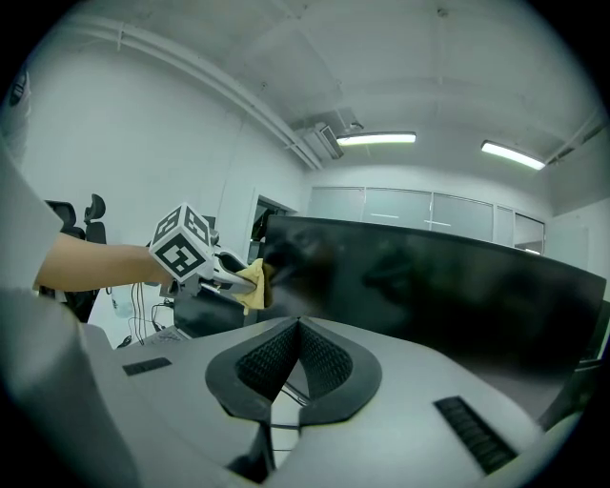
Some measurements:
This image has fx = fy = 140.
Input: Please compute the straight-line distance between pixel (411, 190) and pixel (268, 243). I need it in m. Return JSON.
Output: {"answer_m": 2.77}
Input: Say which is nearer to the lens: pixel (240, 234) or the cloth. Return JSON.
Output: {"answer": "cloth"}
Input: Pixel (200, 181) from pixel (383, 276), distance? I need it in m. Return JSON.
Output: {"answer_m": 2.10}
